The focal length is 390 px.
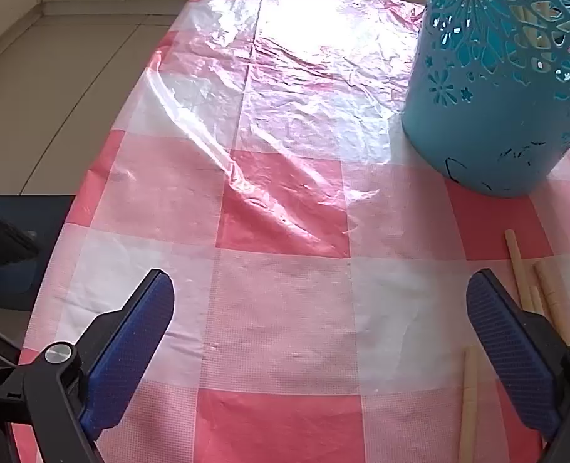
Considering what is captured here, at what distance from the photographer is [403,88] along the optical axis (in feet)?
0.764

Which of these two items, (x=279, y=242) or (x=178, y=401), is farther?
(x=279, y=242)

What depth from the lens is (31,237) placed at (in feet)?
1.438

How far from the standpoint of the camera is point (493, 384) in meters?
0.129

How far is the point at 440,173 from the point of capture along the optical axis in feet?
0.631

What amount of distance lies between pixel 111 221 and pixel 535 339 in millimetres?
157

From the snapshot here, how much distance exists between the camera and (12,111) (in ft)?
2.611

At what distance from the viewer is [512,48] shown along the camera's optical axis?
4.69 inches

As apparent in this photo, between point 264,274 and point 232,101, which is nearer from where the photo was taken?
point 264,274

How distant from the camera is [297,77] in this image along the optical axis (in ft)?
0.739

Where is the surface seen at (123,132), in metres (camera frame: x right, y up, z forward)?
(-0.084, 0.048, 0.181)

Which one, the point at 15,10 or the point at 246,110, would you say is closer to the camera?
the point at 246,110

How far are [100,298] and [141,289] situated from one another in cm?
4.4

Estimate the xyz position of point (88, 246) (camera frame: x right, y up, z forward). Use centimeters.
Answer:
(-8.2, -0.9, 14.6)

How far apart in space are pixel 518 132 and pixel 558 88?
0.030 meters

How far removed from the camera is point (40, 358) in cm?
7.1

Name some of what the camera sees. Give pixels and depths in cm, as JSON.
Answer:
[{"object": "blue cut-out basket", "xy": [539, 61], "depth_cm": 11.5}]

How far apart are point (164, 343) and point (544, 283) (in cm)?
16.9
